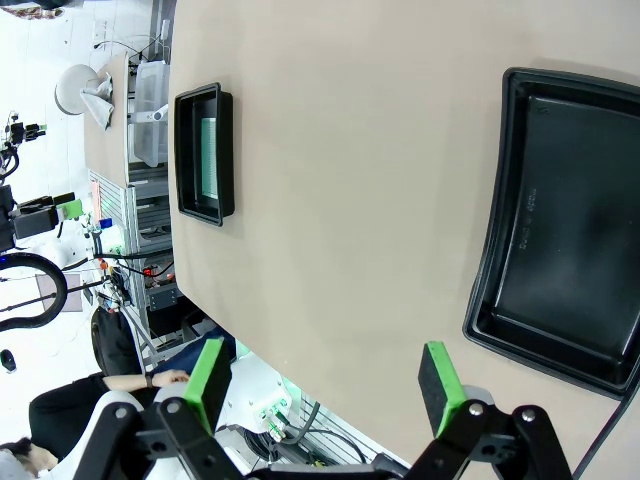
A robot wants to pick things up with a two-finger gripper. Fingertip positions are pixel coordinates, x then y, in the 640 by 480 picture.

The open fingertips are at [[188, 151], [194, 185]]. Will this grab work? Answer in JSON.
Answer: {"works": false, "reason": "too_narrow"}

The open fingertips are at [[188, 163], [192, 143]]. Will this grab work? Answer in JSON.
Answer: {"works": false, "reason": "too_narrow"}

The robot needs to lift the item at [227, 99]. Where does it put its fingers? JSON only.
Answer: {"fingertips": [[196, 78], [199, 117]]}

